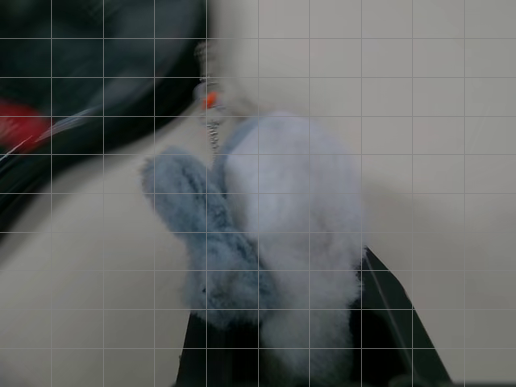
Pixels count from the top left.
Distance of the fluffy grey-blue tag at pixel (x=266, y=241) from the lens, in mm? Estimated at 60 mm.
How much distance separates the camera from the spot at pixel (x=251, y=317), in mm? 59 mm.
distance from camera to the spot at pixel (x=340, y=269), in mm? 62 mm from the camera.
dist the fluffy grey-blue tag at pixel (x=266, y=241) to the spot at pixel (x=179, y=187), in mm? Close to 19 mm.
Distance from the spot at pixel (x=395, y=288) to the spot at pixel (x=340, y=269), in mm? Roughly 12 mm.
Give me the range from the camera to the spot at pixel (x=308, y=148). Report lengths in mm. 67 mm or so.
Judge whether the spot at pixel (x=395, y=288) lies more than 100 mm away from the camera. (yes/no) no
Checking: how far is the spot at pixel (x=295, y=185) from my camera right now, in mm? It's 63 mm away.
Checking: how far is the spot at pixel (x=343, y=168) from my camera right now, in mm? About 72 mm from the camera.
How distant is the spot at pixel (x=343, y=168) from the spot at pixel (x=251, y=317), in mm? 37 mm
